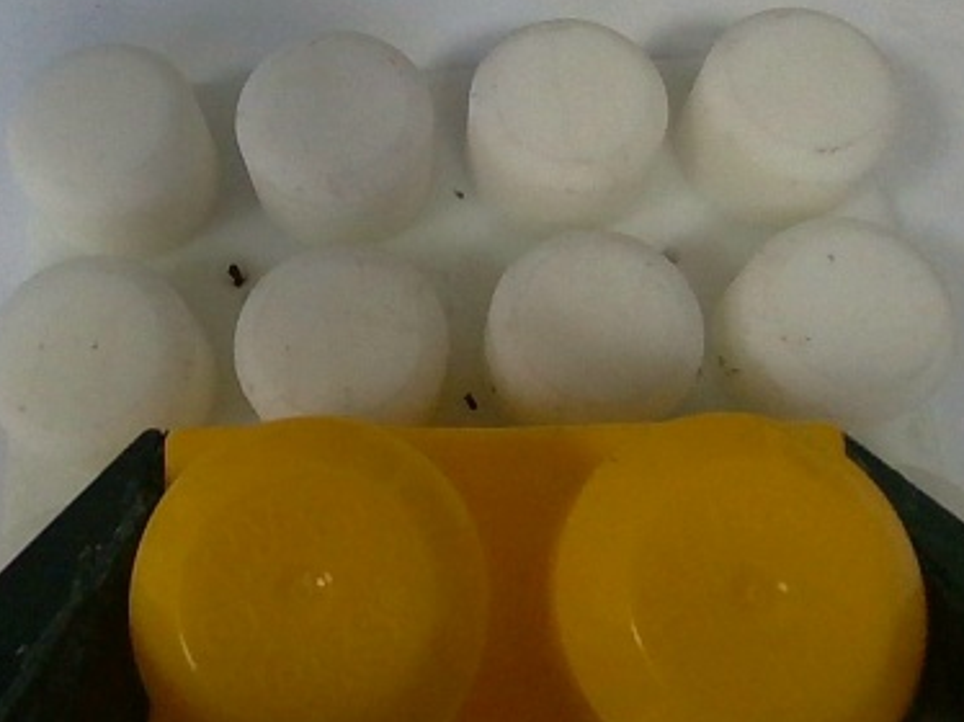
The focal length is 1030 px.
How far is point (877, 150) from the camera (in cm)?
14.6
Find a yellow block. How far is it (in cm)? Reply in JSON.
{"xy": [671, 607], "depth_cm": 7.3}
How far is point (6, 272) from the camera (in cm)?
15.3
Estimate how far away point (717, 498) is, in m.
0.08
